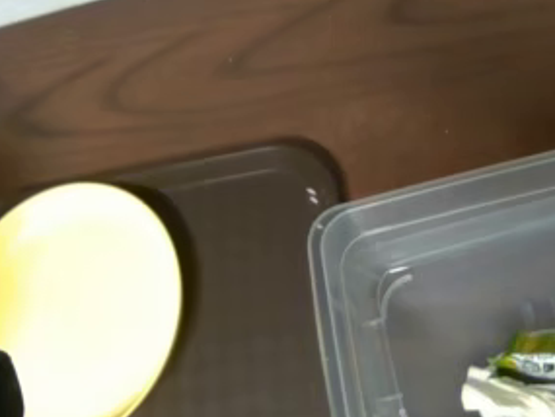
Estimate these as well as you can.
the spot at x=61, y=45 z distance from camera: 56.1cm
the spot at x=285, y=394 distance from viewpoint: 39.8cm
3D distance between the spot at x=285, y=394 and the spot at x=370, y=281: 8.9cm
